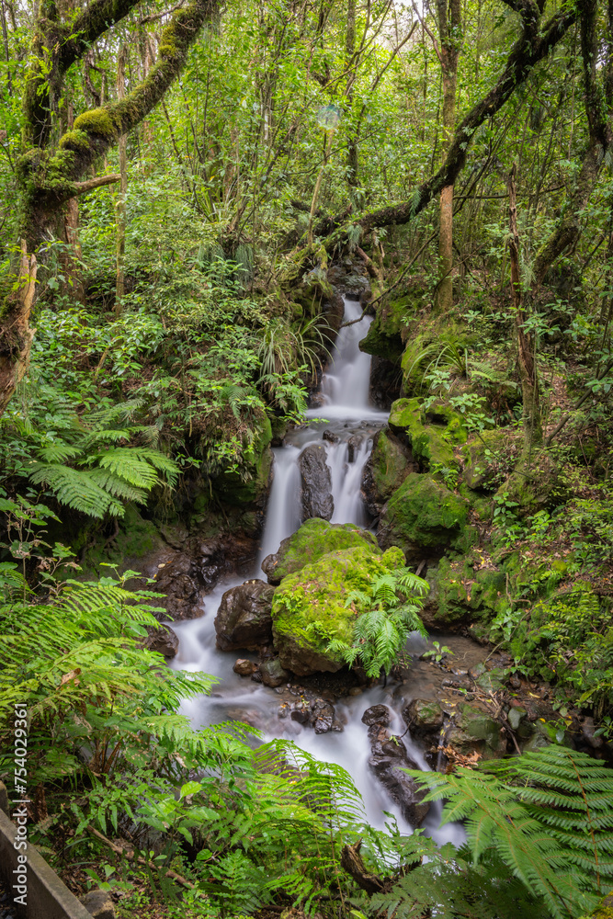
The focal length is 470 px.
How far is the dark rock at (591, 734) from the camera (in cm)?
376.0
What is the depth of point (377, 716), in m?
5.012
